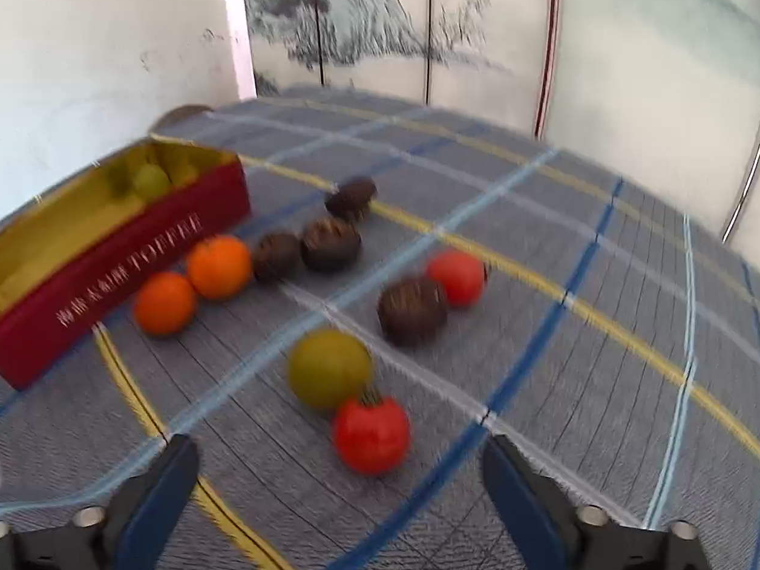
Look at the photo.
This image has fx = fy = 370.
### The cloth or the olive-green fruit: which one is nearer the camera?
The olive-green fruit

### Edge to edge, how wide is the red tomato? No need to be exact. Write numbers in words.
Three centimetres

### Depth reading at the red tomato? No need to be exact. Write numbers in words.
Thirteen centimetres

### How much distance lies between the cloth at (614, 348) and the red tomato at (370, 435), point to point? No need to be exact. Write numbers in words.
Sixteen centimetres

